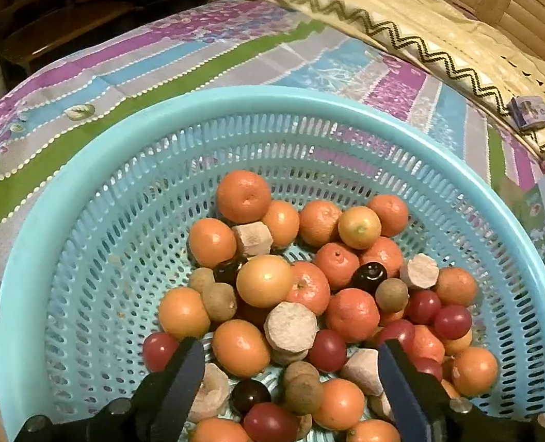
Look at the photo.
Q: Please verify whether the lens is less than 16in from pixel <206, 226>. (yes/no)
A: yes
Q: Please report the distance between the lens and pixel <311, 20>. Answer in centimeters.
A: 63.4cm
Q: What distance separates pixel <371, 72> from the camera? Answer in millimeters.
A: 539mm
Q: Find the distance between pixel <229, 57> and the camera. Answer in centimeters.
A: 44.3cm
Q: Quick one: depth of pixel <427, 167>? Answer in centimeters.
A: 24.9cm
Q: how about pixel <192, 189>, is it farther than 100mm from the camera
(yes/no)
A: yes
